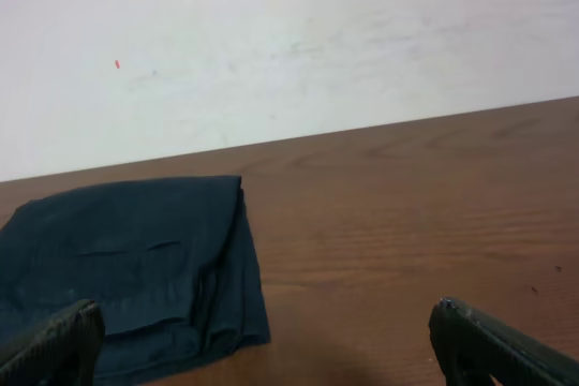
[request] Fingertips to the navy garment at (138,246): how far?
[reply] Around 253 millimetres, I'd say.
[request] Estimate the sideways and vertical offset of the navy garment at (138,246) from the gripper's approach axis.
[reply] It's 119 millimetres to the left and 111 millimetres down.
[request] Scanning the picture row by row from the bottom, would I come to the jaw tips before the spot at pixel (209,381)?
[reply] No.
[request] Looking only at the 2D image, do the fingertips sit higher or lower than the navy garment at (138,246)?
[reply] The fingertips are lower in the 2D image.
